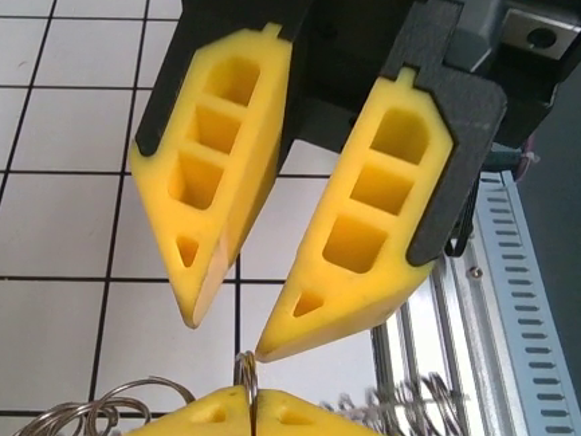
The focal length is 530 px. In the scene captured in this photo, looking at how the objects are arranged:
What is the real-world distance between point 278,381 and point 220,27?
0.977ft

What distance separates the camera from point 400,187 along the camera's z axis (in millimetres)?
111

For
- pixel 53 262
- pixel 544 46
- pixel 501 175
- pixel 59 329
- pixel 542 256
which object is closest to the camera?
pixel 544 46

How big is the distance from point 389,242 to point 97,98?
0.445 meters

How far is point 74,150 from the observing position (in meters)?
0.454

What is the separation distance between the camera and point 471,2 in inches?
4.56

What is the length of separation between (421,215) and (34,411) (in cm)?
33.3

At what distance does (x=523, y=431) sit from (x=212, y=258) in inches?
13.49

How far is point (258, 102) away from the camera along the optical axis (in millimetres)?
113

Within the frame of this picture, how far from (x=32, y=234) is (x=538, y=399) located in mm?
397

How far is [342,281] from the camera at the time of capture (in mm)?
107

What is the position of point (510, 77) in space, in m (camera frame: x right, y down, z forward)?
(0.056, -0.036, 0.142)

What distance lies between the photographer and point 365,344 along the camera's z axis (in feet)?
1.284

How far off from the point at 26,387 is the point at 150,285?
0.365ft

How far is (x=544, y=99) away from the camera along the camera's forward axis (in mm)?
139

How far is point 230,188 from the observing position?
110mm

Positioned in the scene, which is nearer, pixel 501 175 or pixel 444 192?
pixel 444 192

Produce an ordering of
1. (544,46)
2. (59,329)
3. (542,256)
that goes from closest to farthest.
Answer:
(544,46)
(59,329)
(542,256)

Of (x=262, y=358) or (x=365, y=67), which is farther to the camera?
(x=365, y=67)

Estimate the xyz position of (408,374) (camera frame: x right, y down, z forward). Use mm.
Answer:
(83, 111, 383)

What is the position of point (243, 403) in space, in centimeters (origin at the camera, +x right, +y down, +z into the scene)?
(-0.7, 2.9, 8.3)

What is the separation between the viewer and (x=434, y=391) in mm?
380

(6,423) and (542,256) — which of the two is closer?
(6,423)
